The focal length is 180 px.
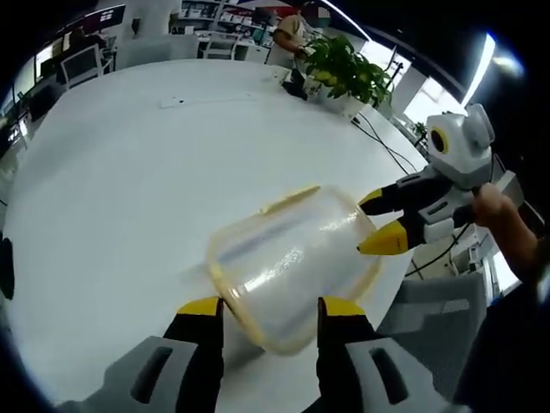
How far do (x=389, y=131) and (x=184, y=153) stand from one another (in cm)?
123.2

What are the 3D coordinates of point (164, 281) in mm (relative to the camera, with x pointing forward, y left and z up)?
(147, 110, -74)

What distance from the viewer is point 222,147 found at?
289 mm

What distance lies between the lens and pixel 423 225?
0.382ft

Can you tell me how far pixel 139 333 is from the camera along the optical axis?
0.105 metres

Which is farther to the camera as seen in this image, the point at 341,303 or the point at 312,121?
the point at 312,121

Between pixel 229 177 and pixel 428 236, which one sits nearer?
pixel 428 236

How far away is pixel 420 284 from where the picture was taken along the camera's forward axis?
0.757 feet

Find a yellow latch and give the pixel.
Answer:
(291,199)

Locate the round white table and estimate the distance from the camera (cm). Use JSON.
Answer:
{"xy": [127, 173], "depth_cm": 19.5}

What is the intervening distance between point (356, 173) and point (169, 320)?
1.461 ft

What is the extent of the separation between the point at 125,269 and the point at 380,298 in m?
0.342

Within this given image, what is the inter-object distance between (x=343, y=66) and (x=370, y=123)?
1.497 feet

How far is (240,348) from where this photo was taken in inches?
5.36

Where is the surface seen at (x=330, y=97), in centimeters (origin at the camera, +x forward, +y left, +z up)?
(60.3, -21.5, 42.6)

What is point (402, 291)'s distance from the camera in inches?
9.98

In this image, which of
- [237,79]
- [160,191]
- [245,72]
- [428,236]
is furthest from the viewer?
[245,72]

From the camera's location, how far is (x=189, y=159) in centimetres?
24.9

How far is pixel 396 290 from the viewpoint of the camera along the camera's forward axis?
24.7 cm
